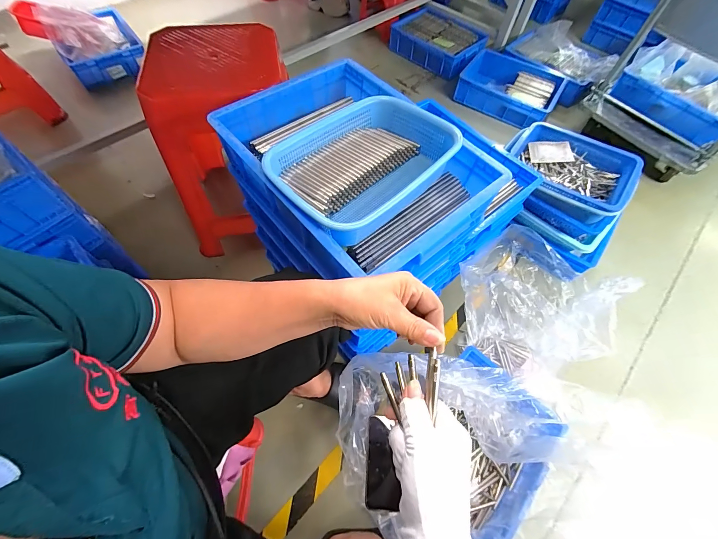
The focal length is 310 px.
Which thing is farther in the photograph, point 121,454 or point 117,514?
point 121,454

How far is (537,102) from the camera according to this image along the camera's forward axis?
1326 millimetres

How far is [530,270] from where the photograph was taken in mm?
925

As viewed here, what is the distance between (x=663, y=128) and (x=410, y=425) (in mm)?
1457

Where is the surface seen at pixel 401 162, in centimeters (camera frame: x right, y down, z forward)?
(7.5, -18.9, 54.7)

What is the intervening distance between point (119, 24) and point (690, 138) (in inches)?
87.51

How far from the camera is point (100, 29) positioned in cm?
119.7

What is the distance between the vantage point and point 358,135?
543 millimetres

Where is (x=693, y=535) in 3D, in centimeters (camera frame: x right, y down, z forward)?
(73.0, 58.0, 67.1)

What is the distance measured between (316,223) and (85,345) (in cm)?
25.3

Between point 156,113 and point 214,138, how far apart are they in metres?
0.376

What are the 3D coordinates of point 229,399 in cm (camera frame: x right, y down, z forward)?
(-17.4, 17.6, 41.5)

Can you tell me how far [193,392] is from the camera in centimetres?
38.6

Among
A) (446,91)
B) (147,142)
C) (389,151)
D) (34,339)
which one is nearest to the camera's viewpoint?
(34,339)

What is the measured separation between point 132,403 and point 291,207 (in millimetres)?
272

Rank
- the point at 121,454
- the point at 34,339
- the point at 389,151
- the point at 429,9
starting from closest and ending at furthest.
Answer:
the point at 34,339, the point at 121,454, the point at 389,151, the point at 429,9

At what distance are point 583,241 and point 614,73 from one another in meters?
0.719

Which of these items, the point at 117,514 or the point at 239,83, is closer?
the point at 117,514

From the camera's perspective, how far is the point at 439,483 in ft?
0.817

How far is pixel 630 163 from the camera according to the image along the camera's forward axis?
0.818 metres

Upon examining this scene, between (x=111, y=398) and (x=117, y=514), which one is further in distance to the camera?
(x=111, y=398)

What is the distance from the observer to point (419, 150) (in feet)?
1.817

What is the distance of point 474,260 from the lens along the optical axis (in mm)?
837
